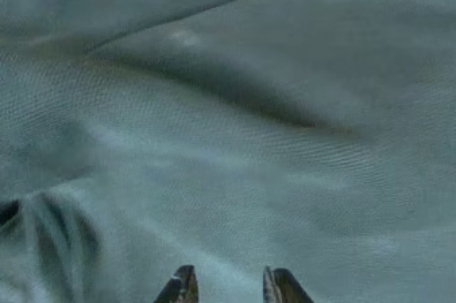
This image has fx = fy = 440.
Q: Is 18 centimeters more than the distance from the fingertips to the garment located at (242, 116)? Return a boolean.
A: true
